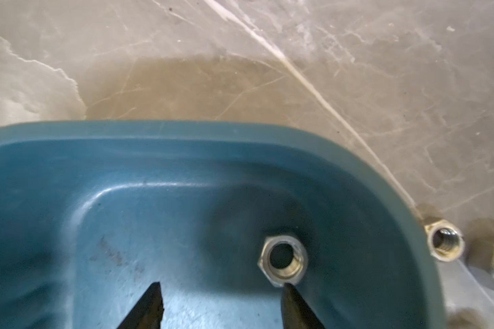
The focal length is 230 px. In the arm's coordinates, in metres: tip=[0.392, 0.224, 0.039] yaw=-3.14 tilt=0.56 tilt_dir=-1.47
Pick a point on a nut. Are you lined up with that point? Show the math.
Nut: at (282, 260)
Spot straight below the gripper: (221, 270)
Offset right in the image ≈ 0.033 m
Offset up in the image ≈ 0.006 m
Image right, in the arm's axes = (cos(yaw), sin(yaw)) = (cos(-3.14), sin(-3.14)) = (-1.000, -0.002)
Image up, in the arm's axes = (-sin(yaw), cos(yaw)) = (0.002, -1.000)
Move = offset right · image right + offset up · image up = 0.033 · (-1.000, -0.002) + 0.006 · (0.002, -1.000) = (-0.033, -0.006) m
Goal = tip + move = (0.392, 0.224) + (-0.033, -0.006) = (0.359, 0.218) m
Length of the move = √((-0.033)² + (-0.006)²) = 0.034 m
Lined up (within 0.02 m)? 0.034 ≥ 0.02, so no
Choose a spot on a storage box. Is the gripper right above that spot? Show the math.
Storage box: at (167, 131)
Spot straight below the gripper: (221, 270)
Offset right in the image ≈ -0.014 m
Offset up in the image ≈ 0.056 m
Image right, in the arm's axes = (cos(yaw), sin(yaw)) = (cos(-3.14), sin(-3.14)) = (-1.000, -0.002)
Image up, in the arm's axes = (-sin(yaw), cos(yaw)) = (0.002, -1.000)
Move = offset right · image right + offset up · image up = -0.014 · (-1.000, -0.002) + 0.056 · (0.002, -1.000) = (0.014, -0.056) m
Goal = tip + move = (0.392, 0.224) + (0.014, -0.056) = (0.406, 0.168) m
Length of the move = √(0.014² + (-0.056)²) = 0.058 m
Lined up (within 0.02 m)? 0.058 ≥ 0.02, so no
